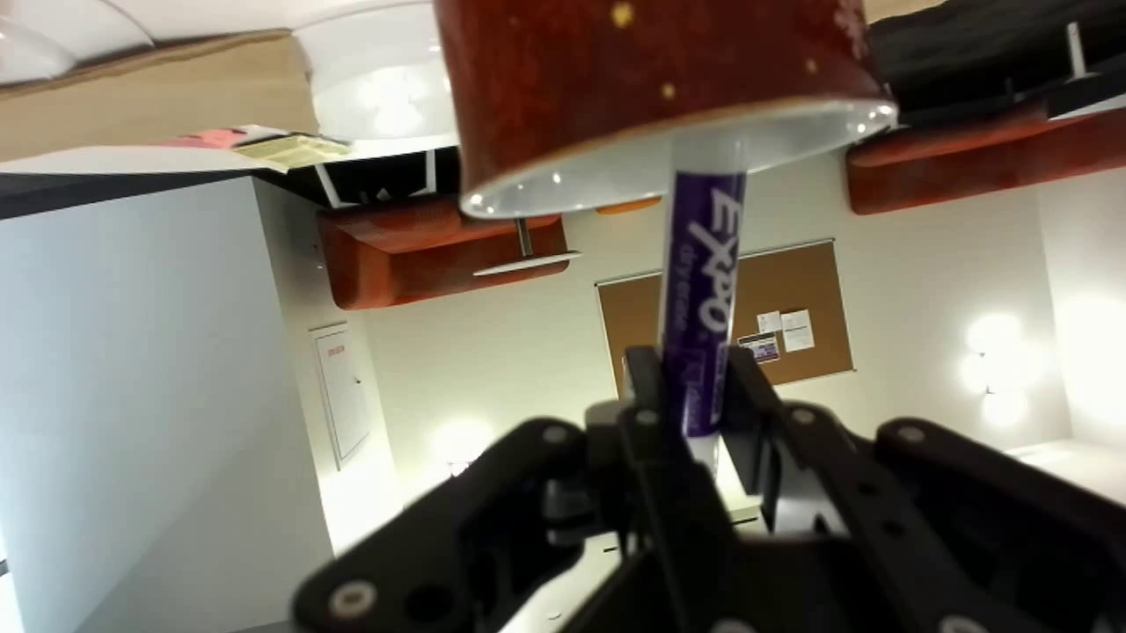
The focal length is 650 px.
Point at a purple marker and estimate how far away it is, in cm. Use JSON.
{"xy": [705, 214], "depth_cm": 13.3}
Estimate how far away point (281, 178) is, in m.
3.492
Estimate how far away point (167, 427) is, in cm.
317.0
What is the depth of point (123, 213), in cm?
313.6
